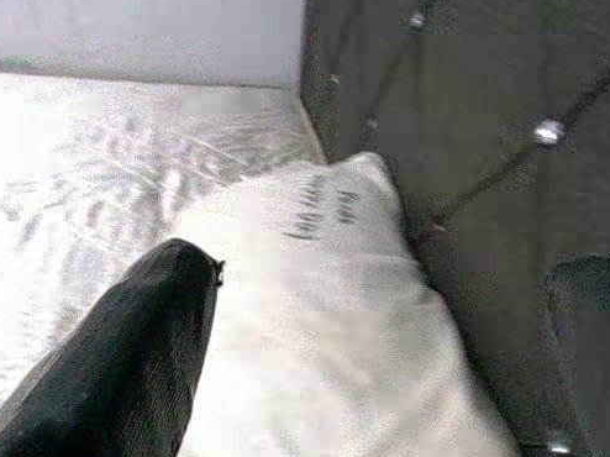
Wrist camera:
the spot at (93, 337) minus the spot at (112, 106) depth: -116 centimetres.
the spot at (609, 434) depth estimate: 8 centimetres.
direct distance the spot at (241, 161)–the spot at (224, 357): 70 centimetres.
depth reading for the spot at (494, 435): 33 centimetres.
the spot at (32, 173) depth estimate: 94 centimetres.
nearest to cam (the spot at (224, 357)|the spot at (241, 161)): The spot at (224, 357).
